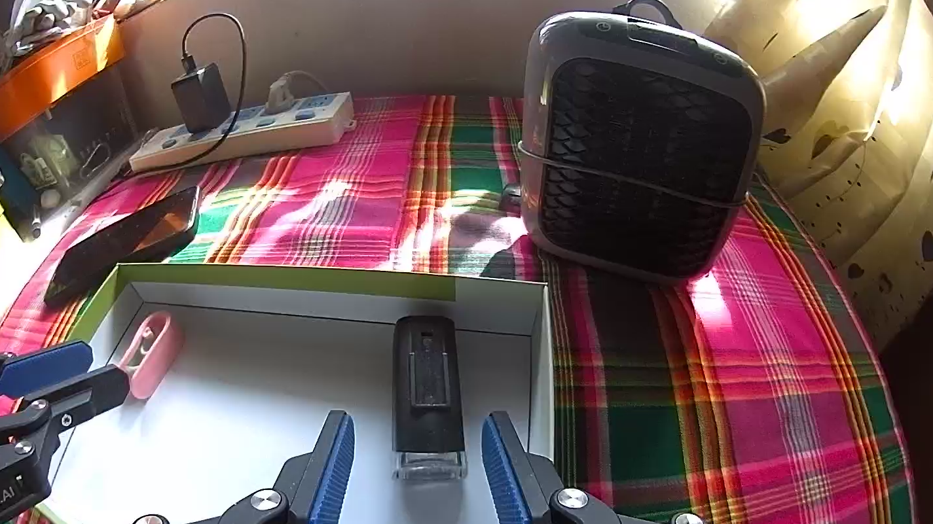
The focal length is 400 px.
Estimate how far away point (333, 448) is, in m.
0.10
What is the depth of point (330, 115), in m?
0.32
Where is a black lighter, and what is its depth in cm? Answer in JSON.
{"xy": [425, 390], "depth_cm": 14.7}
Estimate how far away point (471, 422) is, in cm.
15.9
